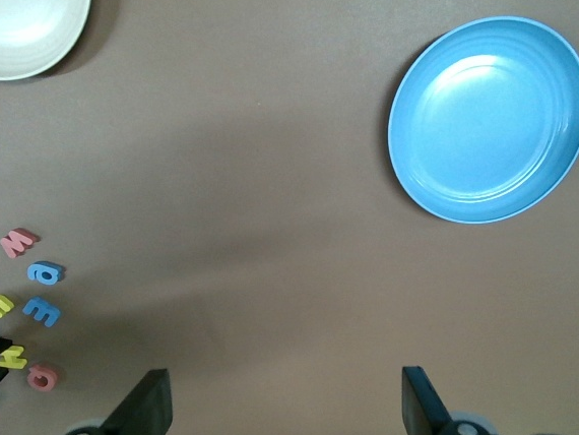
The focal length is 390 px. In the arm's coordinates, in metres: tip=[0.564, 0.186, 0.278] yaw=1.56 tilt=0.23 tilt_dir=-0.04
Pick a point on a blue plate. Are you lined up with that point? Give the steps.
Blue plate: at (490, 116)
Spot straight below the gripper: (302, 196)
Offset right in the image ≈ 0.193 m
Offset up in the image ≈ 0.083 m
Image right, in the arm's axes = (cos(yaw), sin(yaw)) = (cos(1.56), sin(1.56)) = (0.011, 1.000)
Image up, in the arm's axes = (-sin(yaw), cos(yaw)) = (-1.000, 0.011)
Move = offset right * image right + offset up * image up = 0.193 * (0.011, 1.000) + 0.083 * (-1.000, 0.011) = (-0.081, 0.194) m
Target = tip + move = (0.564, 0.186) + (-0.081, 0.194) = (0.483, 0.380) m
Distance to move = sqrt((-0.081)^2 + 0.194^2) = 0.210 m
Lined up (within 0.02 m)? 0.210 >= 0.02, so no
